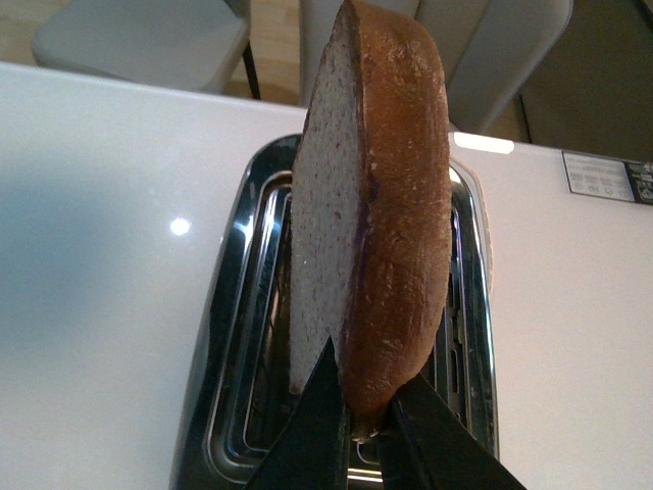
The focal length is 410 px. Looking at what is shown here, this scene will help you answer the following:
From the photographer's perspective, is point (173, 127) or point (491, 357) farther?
point (173, 127)

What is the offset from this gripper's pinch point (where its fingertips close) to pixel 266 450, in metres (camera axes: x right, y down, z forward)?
(-0.035, 0.069, 0.083)

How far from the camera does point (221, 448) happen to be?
7.15 inches

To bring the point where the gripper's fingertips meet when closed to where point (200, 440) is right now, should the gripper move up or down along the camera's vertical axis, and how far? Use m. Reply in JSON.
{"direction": "down", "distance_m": 0.063}

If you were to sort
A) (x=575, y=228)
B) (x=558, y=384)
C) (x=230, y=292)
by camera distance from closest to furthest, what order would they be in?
(x=230, y=292) → (x=558, y=384) → (x=575, y=228)

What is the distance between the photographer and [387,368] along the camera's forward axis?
0.07 m

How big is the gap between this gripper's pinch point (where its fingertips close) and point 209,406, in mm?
120

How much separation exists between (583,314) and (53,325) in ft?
1.82

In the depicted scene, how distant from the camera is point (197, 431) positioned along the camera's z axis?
0.18 meters

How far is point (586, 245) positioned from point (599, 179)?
11.3 centimetres

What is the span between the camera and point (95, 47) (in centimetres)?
95.4

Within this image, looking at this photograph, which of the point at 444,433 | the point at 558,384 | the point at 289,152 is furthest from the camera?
the point at 558,384

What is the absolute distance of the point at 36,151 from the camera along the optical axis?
472 mm

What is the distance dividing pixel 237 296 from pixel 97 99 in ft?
1.48

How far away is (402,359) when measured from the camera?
0.07 meters

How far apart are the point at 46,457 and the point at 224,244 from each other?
26.7 centimetres

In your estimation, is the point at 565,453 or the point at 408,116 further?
the point at 565,453

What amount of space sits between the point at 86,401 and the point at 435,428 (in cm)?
38.5

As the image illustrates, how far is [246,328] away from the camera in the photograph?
8.22 inches

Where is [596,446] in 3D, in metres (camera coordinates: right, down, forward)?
(0.260, 0.190, 0.388)

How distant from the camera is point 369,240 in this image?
0.228ft

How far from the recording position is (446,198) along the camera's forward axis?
7.3cm

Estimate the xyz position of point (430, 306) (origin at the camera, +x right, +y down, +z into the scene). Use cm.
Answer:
(1.8, 1.0, 7.2)

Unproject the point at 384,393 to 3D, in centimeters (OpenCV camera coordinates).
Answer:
(1.1, 2.7, 7.5)

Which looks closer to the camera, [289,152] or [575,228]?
[289,152]

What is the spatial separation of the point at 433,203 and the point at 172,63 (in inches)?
41.72

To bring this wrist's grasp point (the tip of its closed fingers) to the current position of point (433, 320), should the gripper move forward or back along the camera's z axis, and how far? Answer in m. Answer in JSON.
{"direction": "back", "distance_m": 0.027}
